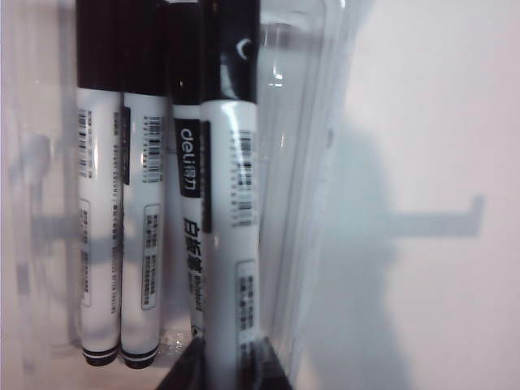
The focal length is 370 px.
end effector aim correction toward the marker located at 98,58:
1.9 inches to the left, then 2.2 inches up
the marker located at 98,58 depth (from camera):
4.9 inches
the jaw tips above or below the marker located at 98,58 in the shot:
below
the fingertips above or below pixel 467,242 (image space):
below
